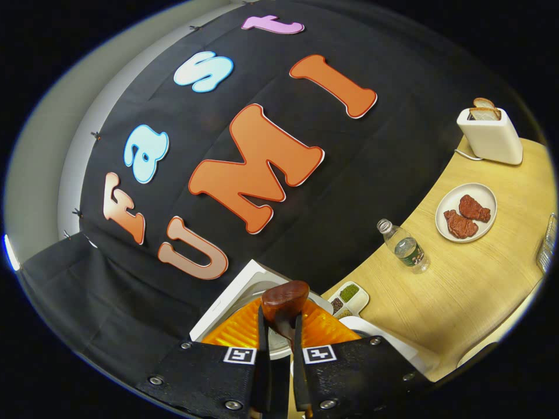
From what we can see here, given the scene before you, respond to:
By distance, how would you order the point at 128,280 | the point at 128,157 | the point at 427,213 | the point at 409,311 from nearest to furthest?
the point at 409,311
the point at 427,213
the point at 128,157
the point at 128,280

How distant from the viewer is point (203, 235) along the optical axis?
618 millimetres

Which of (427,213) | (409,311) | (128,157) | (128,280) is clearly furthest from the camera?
(128,280)

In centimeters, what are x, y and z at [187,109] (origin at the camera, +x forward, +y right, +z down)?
(47.0, -30.0, -37.9)

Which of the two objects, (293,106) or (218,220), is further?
(218,220)

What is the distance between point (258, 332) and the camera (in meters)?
0.084

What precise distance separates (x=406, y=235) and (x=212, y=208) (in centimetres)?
55.7

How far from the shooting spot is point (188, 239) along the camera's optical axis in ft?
2.064

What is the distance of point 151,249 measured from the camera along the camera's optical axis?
67.1cm

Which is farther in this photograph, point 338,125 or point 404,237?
point 338,125

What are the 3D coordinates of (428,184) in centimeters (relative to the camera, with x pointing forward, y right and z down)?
(51.4, 55.3, -10.8)

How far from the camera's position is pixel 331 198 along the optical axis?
0.554 m

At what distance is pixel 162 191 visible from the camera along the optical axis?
57.0 centimetres

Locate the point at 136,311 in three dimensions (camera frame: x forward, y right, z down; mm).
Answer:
(524, -655, 522)

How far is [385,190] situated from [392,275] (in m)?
0.307

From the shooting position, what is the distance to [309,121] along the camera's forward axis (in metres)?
0.477

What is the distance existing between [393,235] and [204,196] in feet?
1.797

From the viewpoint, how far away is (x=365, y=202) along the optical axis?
0.554 metres

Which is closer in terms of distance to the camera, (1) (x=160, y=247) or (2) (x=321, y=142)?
(2) (x=321, y=142)

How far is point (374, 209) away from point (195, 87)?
2.522ft

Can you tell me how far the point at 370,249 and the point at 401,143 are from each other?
17.37 inches

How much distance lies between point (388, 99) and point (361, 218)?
18.85 inches

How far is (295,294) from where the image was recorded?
102mm
